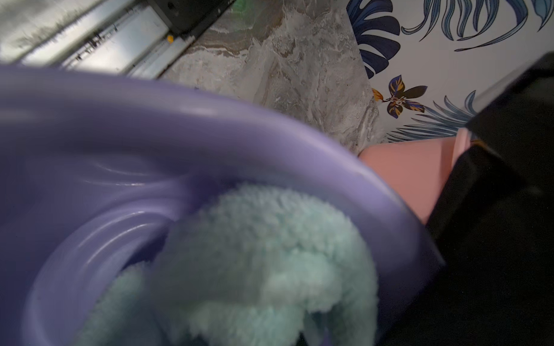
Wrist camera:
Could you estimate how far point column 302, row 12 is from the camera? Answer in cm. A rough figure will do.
35 centimetres.
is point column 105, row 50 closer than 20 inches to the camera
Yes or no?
Yes.
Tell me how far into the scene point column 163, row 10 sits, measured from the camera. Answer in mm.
185 millimetres.
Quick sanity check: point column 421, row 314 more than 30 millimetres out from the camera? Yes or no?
Yes.
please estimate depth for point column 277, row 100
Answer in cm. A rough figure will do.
31 centimetres.
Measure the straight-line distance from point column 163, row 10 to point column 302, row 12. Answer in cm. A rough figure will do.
25 centimetres.
